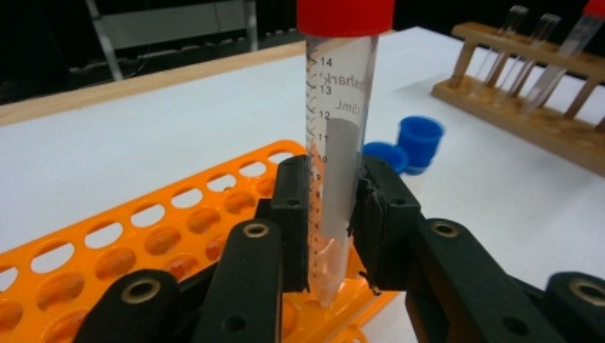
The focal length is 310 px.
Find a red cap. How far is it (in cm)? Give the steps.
Position in the image: (330, 17)
Edges: (297, 18), (391, 18)
Apparent size = 391 - 297 = 94 px
Actual size ≈ 1.8 cm
Depth = focal length * actual size / apparent size = 310 * 1.8 / 94 = 5.9 cm
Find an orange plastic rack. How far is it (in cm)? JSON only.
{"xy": [163, 232], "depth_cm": 16.3}
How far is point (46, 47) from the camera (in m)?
1.277
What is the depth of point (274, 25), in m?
2.324
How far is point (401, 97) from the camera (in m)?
0.391
